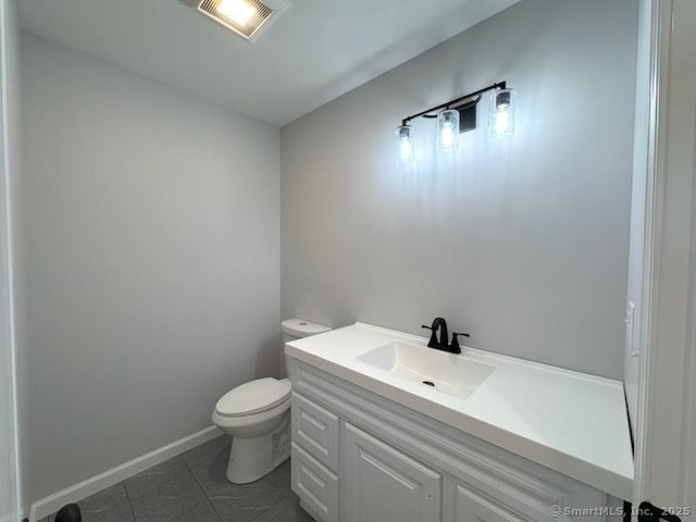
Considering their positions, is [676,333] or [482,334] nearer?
[676,333]

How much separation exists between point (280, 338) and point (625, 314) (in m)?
2.23

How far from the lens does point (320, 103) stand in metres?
2.02

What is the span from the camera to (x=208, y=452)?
186 cm

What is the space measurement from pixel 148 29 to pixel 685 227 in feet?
6.82

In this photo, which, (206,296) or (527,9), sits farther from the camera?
(206,296)

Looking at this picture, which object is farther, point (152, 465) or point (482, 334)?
point (152, 465)

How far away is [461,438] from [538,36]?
1.58m

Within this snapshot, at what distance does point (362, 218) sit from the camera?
1783 mm

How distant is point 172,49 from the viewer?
1479mm

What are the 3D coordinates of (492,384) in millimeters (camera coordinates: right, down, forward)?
(539, 462, 1022)

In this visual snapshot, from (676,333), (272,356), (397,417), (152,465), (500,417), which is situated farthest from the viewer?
(272,356)

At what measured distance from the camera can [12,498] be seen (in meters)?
0.43

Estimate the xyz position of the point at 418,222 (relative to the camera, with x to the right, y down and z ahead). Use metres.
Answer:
(0.39, -0.21, 1.52)

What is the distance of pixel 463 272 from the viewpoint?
1.36 metres

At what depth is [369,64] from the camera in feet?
5.24

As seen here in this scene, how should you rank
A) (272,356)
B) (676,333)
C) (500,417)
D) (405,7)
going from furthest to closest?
(272,356)
(405,7)
(500,417)
(676,333)

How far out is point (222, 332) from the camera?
2.06 meters

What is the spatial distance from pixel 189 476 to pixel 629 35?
2950 millimetres

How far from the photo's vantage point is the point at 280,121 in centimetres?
226

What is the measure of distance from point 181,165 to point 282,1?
3.83 ft

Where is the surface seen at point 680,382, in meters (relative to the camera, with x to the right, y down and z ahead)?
(0.54, 0.20, 0.44)

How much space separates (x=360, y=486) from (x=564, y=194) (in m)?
1.44
